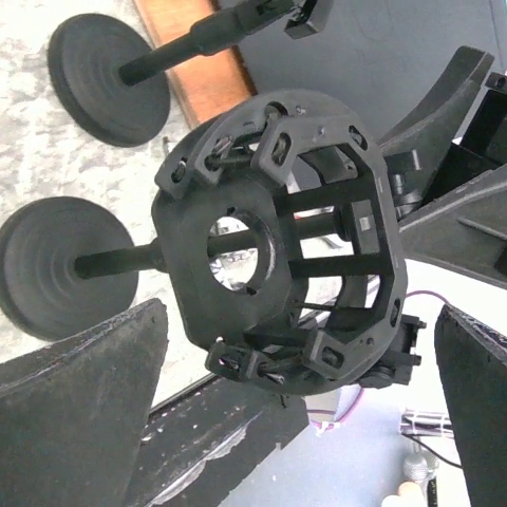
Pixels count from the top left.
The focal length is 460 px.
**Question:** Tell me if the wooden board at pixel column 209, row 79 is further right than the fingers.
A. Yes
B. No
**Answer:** B

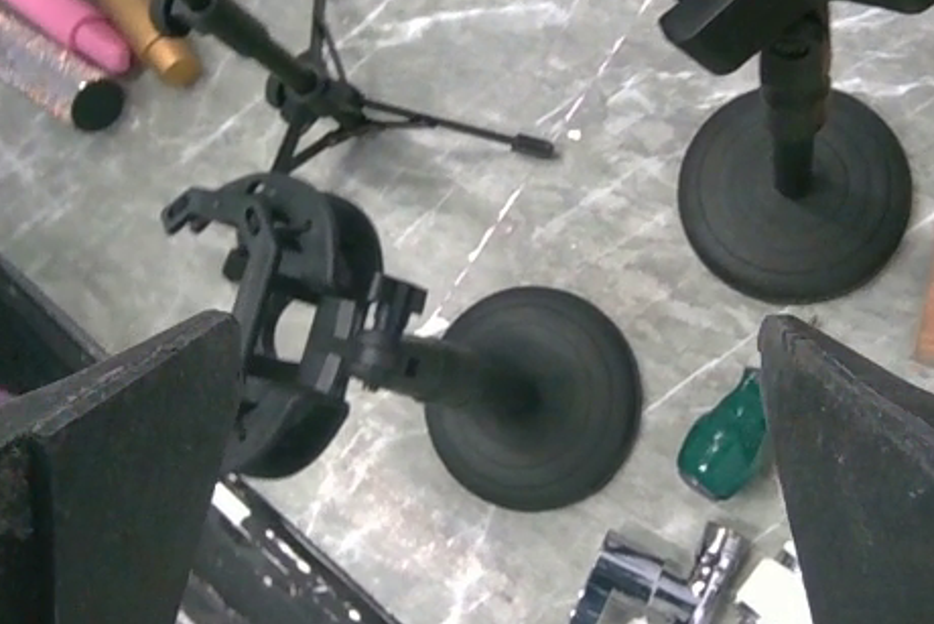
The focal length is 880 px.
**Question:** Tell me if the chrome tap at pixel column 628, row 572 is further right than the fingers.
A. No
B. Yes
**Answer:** B

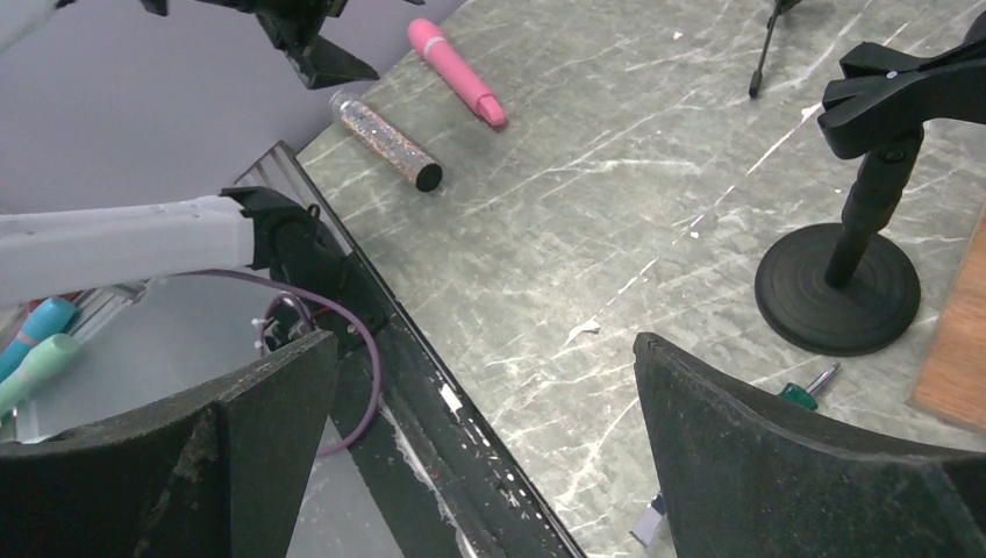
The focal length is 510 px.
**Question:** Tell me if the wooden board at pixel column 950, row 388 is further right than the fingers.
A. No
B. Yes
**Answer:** B

